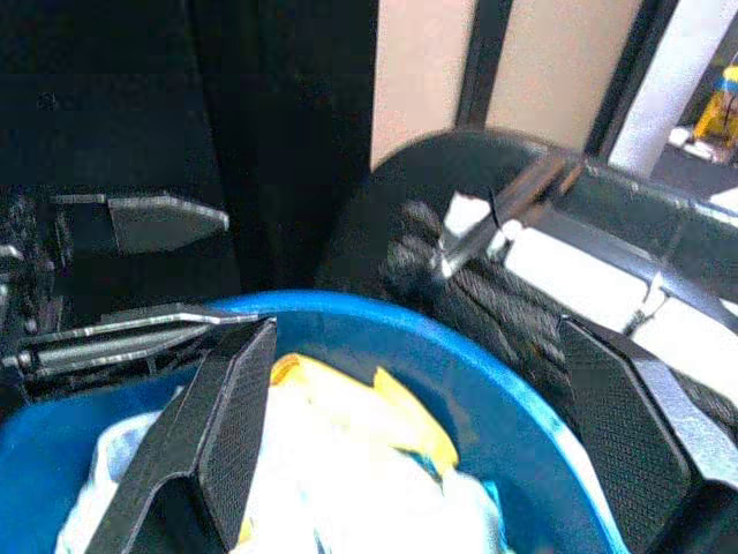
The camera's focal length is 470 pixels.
Relative to the camera, the spot at pixel (286, 245) sits at a depth of 0.43 m.
Looking at the spot at pixel (302, 192) and the spot at pixel (323, 382), what sits nearer the lens is the spot at pixel (323, 382).
The distance between the lens and the spot at pixel (570, 45) is 0.83 m.
The segment joining the spot at pixel (570, 45) and the spot at pixel (302, 192) has a length of 0.68 m.
